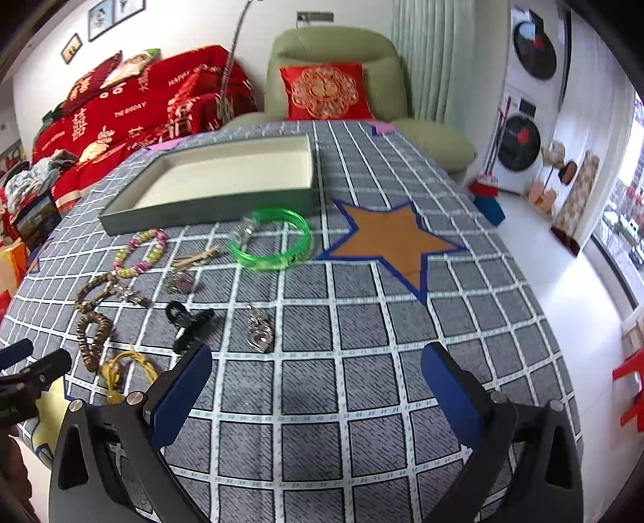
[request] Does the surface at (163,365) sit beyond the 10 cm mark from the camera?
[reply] Yes
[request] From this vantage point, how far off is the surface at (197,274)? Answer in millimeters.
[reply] 206
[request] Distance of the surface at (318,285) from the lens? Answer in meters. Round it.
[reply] 0.20
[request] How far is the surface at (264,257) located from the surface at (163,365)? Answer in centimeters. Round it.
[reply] 12
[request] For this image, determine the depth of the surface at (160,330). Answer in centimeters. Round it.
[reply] 17
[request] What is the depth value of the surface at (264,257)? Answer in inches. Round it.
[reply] 8
